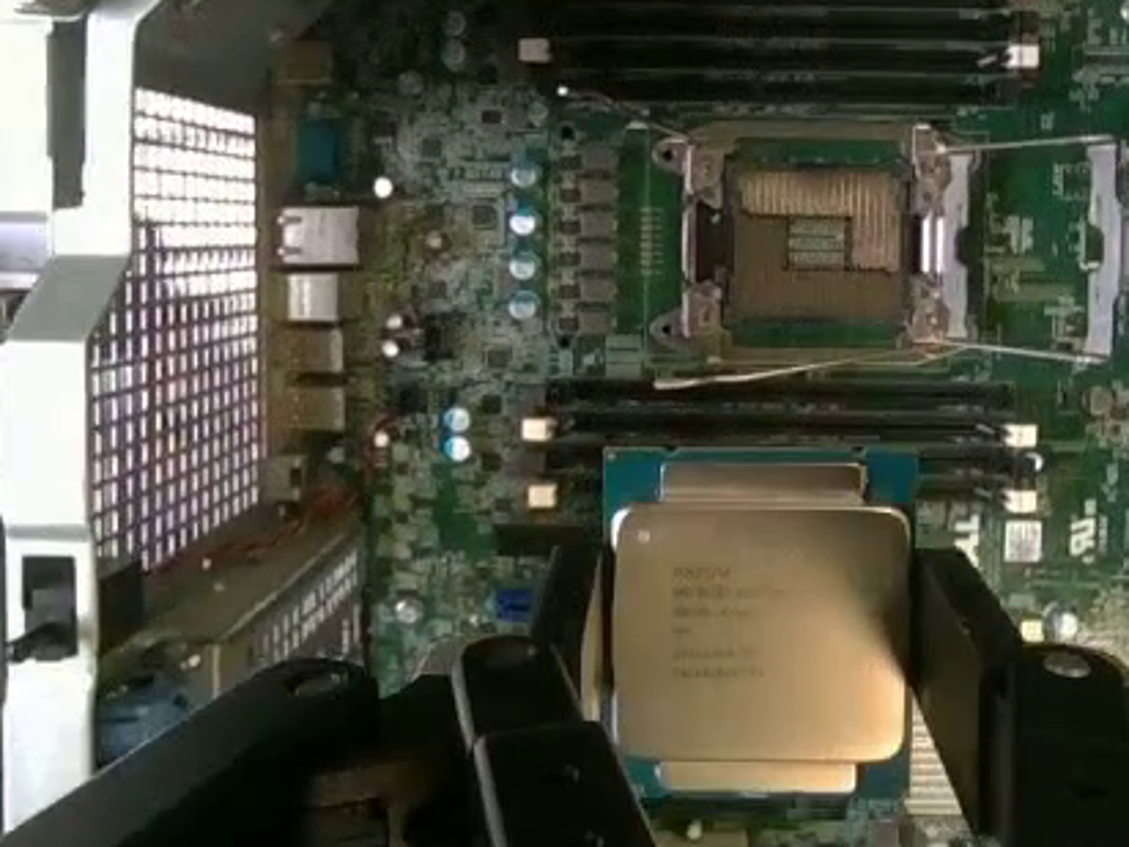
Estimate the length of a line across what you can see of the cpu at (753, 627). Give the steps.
Real span ≈ 4.2 cm
Edges: (753, 453), (753, 793)
Span in pixels = 793 − 453 = 340 px
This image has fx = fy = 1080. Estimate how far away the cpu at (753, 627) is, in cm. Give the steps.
Distance from the camera = focal length × real span ÷ span in pixels = 1080 × 4.2 ÷ 340 = 13.3 cm
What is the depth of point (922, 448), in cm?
34.3
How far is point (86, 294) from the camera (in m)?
0.205
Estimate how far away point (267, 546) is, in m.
0.302
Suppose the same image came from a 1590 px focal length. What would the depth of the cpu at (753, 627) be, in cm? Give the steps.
Distance from the camera = focal length × real span ÷ span in pixels = 1590 × 4.2 ÷ 340 = 19.6 cm
